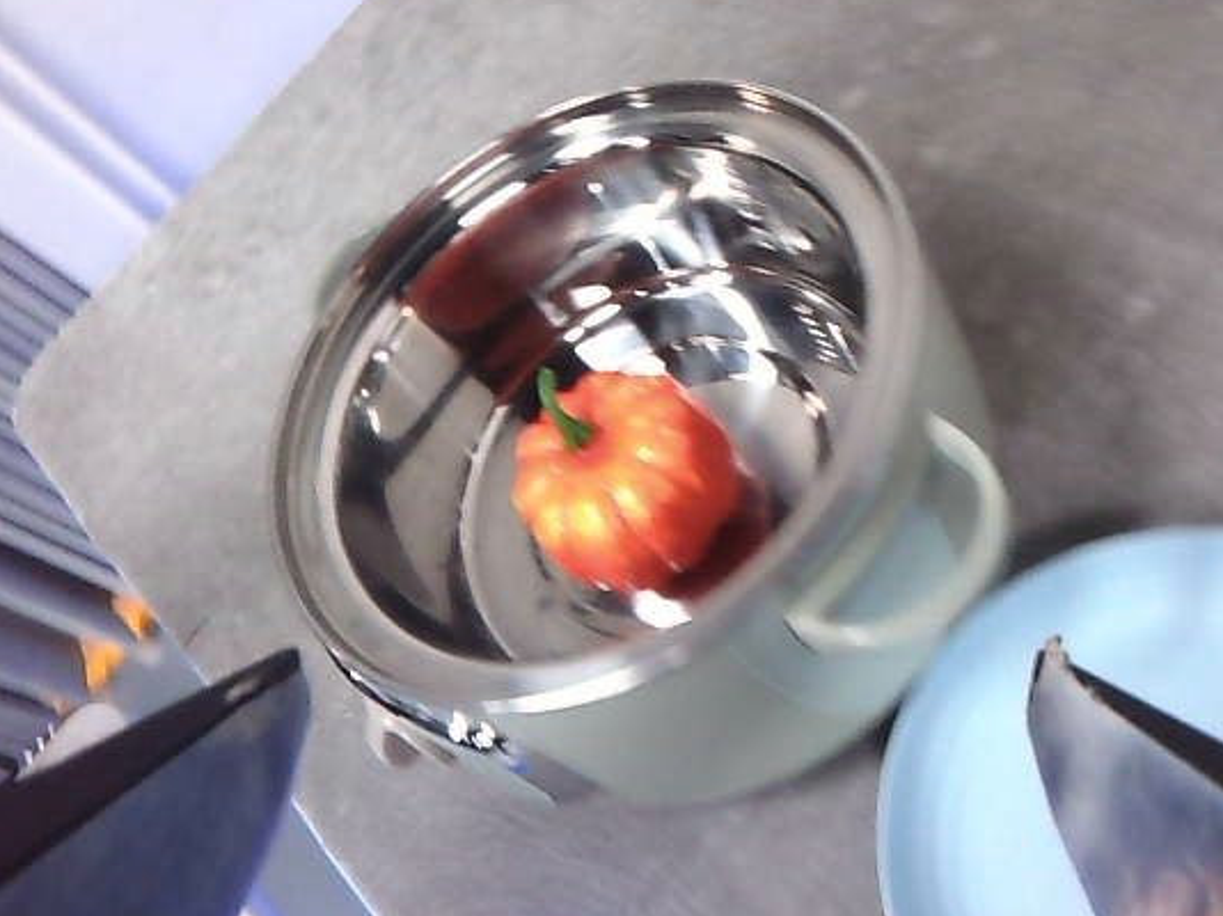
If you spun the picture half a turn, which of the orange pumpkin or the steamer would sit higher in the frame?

the steamer

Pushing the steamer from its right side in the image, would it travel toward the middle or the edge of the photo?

the middle

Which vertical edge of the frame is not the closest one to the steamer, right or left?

left

